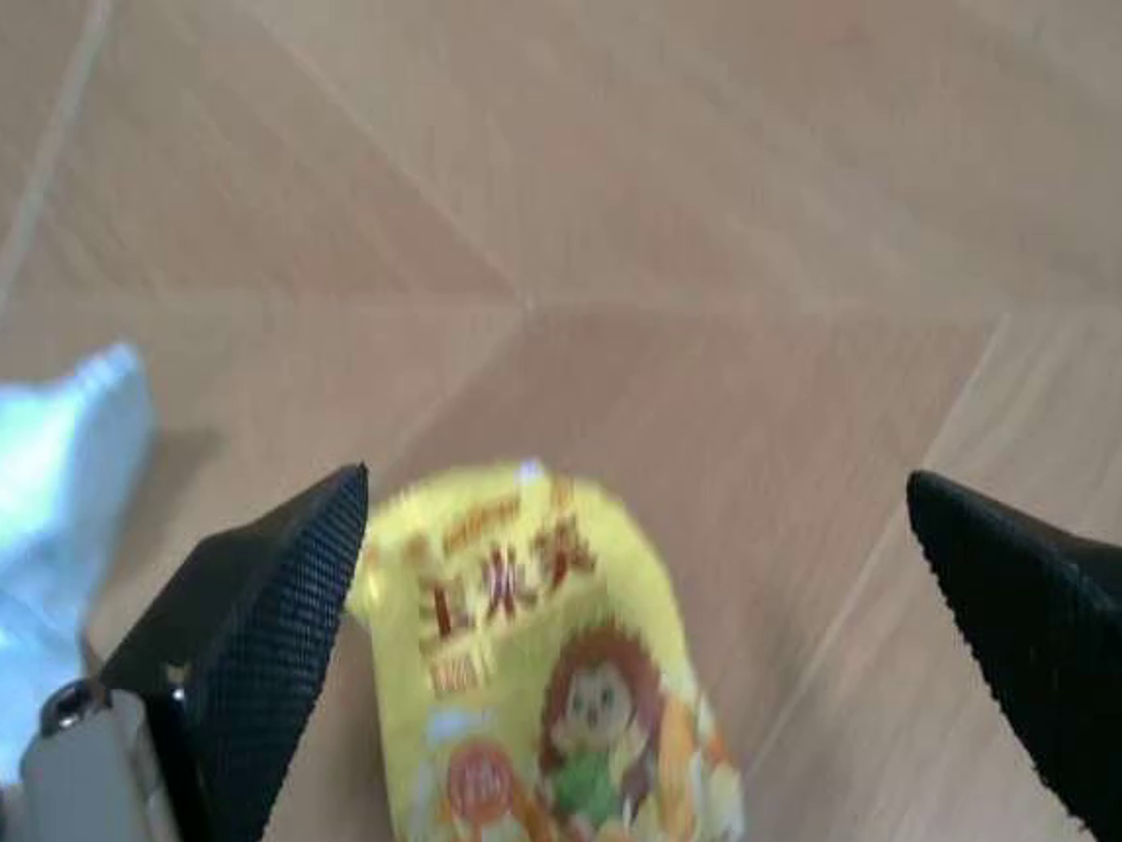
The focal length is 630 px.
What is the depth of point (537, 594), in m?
0.190
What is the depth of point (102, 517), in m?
0.195
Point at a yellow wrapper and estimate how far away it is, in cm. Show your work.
Position in the image: (547, 705)
Edge pixels: (378, 714), (689, 654)
Span in the image = √((689 − 378)² + (714 − 654)²) = 317 px
True span ≈ 10.0 cm
Distance = focal length × true span ÷ span in the image = 630 × 10.0 ÷ 317 = 19.9 cm
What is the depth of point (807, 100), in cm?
30.7
